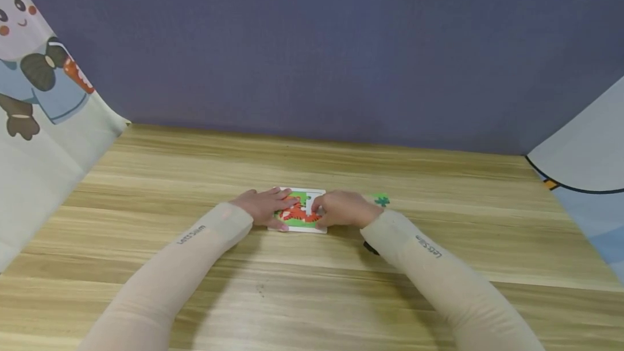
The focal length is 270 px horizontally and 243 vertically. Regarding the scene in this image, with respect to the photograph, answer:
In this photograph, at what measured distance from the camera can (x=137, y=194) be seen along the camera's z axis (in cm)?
49.9

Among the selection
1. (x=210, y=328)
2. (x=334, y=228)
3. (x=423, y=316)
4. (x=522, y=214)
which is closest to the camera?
(x=210, y=328)

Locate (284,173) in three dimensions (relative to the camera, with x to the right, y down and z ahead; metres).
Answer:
(-0.062, -0.004, 0.585)

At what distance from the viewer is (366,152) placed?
0.649 metres

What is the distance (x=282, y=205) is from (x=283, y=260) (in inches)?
4.36

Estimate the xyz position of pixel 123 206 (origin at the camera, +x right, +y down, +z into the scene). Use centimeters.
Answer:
(-35.2, 6.4, 47.6)

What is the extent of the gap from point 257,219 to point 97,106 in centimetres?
46.4

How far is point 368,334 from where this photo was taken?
37.9cm

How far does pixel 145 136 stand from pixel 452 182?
0.722 metres

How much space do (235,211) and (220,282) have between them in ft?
0.431

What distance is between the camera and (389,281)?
439 mm

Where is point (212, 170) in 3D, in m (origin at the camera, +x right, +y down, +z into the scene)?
(-0.217, -0.011, 0.570)

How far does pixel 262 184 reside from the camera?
0.558 metres

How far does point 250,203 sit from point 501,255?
0.451 m

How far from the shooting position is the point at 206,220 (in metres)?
0.363

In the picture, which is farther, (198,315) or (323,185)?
(323,185)

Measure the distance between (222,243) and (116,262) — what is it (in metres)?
0.209

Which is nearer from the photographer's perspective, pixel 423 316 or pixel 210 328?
pixel 210 328

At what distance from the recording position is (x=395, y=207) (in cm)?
55.2

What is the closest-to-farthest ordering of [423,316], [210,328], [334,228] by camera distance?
[210,328], [423,316], [334,228]

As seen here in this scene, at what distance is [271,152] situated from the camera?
621 mm

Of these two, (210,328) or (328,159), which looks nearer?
(210,328)

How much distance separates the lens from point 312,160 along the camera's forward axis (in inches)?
24.32
